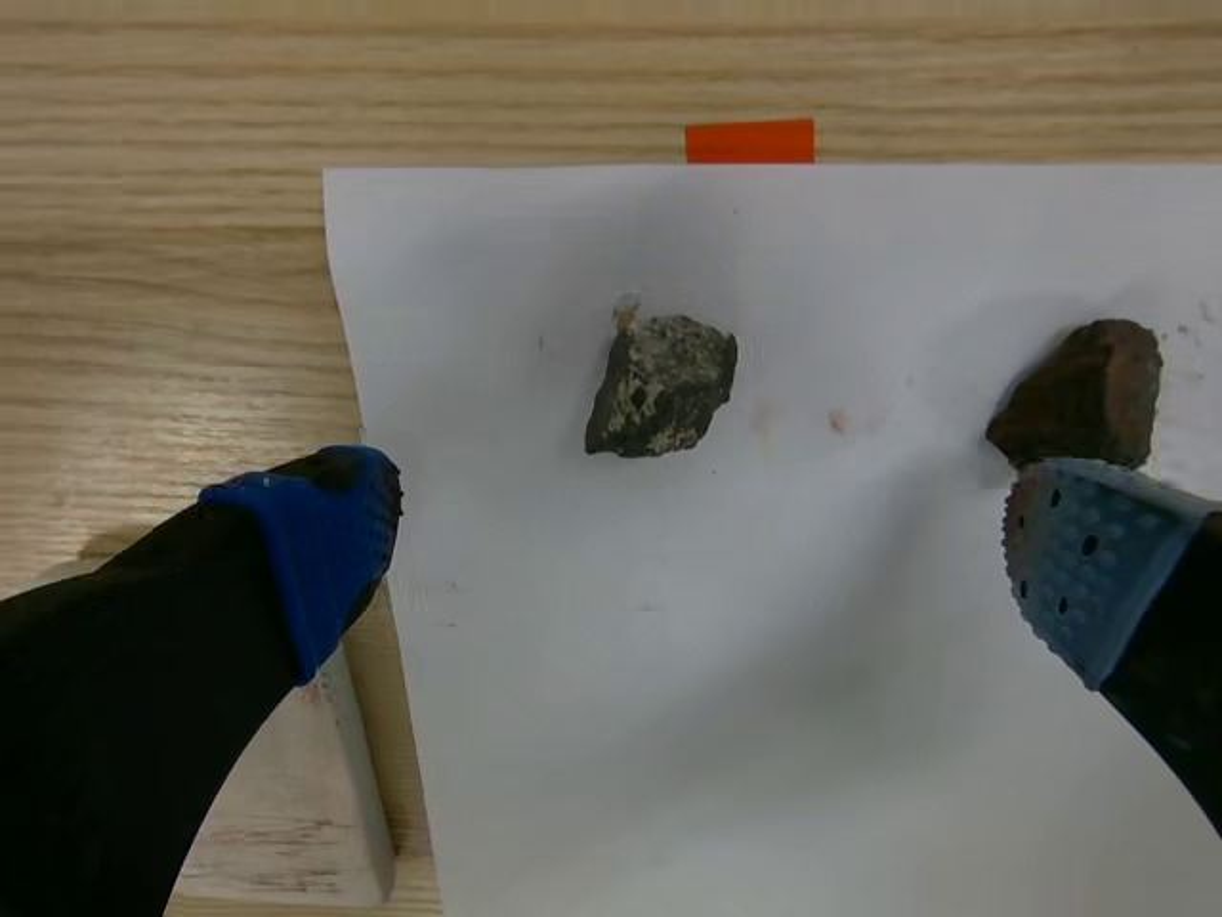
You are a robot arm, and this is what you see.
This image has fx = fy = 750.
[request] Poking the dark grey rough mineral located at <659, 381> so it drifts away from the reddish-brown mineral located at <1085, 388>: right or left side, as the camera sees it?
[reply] right
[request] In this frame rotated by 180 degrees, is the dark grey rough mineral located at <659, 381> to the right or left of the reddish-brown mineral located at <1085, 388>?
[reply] right
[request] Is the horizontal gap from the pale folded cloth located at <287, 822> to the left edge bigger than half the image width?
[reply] no
